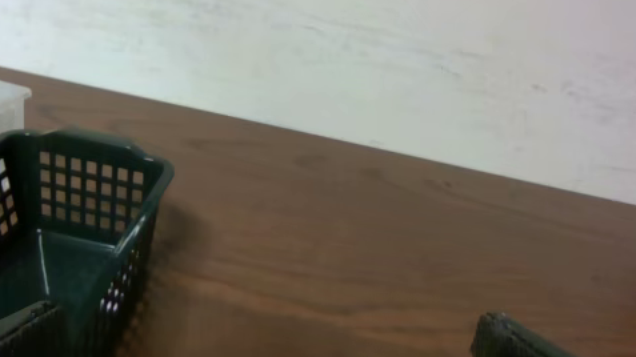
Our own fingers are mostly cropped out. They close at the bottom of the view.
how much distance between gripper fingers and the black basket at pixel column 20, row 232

Distance is 32 cm.

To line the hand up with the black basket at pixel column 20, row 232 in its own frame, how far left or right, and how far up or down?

The gripper should go 20 cm to the left and 11 cm down.

